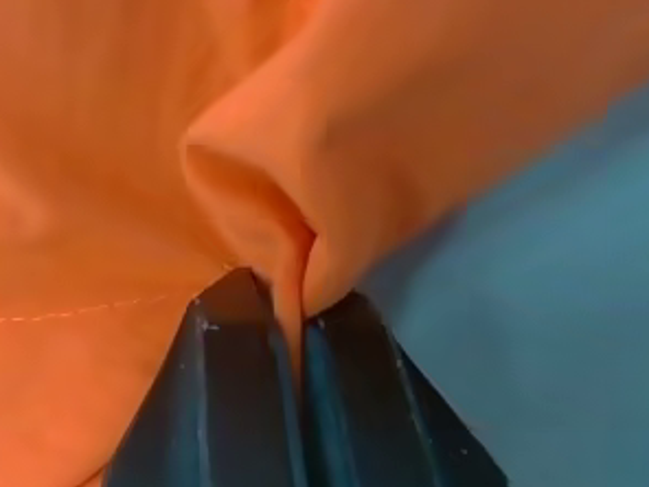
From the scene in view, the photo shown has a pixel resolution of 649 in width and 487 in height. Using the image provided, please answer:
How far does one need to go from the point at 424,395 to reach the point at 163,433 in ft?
0.072

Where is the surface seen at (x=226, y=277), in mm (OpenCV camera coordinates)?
(-9, 3, 79)

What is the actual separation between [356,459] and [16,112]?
5.7 centimetres

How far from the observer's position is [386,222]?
0.084 metres

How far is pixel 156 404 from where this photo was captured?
0.232 feet

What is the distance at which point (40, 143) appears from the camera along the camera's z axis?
9.7 cm

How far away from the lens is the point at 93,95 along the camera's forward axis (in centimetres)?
9.4

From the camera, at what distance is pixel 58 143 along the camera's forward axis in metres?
0.097

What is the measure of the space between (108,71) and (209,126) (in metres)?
0.021

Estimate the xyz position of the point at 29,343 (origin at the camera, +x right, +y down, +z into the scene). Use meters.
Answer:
(-0.039, 0.013, 0.109)

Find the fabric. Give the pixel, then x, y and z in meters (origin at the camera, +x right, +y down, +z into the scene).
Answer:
(251,200), at (-0.007, -0.004, 0.079)

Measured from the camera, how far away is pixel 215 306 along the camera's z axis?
7.5 centimetres

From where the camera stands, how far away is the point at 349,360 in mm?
73

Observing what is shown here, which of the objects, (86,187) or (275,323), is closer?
(275,323)

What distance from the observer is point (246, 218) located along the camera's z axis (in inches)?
3.14

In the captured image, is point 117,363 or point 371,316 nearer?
point 371,316
